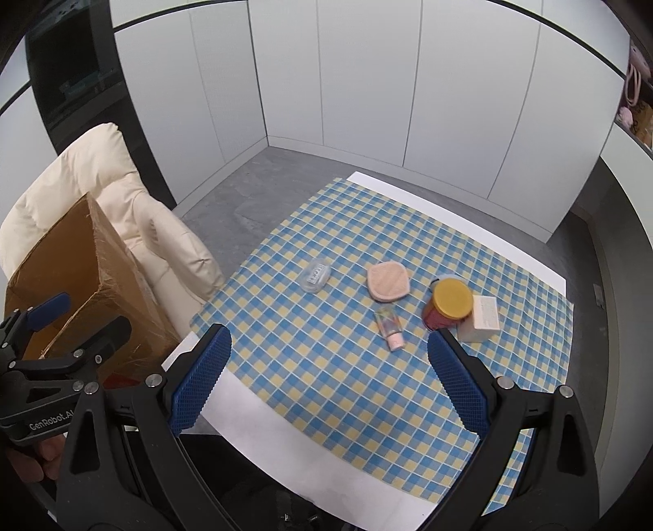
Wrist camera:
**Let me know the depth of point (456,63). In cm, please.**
About 66.9 cm

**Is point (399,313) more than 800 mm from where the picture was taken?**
No

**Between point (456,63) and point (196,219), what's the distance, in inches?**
About 54.5 in

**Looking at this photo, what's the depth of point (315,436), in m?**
About 0.244 m

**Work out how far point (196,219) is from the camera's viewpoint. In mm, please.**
About 1139 mm

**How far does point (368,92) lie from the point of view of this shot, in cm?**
About 96.9 cm

